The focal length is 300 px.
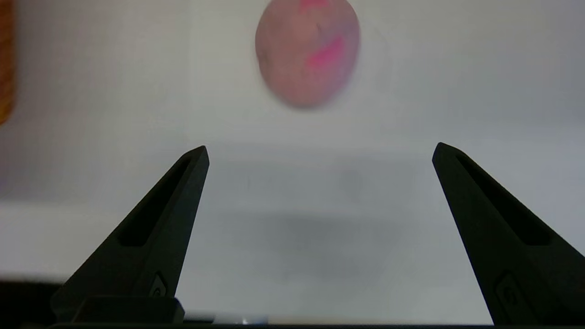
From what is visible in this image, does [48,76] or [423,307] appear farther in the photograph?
[423,307]

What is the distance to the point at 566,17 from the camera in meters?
0.22

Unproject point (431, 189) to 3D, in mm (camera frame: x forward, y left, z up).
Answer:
(227, -107, -18)

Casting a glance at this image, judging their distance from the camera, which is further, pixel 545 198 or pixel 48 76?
pixel 545 198

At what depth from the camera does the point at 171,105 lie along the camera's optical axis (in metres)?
0.21

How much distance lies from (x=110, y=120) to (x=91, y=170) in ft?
0.12

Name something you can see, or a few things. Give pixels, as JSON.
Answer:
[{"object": "peach", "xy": [306, 53]}]

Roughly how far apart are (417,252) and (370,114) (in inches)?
4.49

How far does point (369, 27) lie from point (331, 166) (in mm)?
106

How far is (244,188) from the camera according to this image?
0.720ft

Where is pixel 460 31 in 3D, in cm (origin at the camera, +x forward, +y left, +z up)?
(22.0, -12.6, 10.1)

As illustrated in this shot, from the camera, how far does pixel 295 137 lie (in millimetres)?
218

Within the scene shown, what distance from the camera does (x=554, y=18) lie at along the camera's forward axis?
0.22 meters

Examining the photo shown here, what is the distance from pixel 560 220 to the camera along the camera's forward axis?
0.784 feet

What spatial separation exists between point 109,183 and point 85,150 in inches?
1.11

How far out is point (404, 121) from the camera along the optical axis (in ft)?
0.73

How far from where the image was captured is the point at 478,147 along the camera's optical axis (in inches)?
9.01
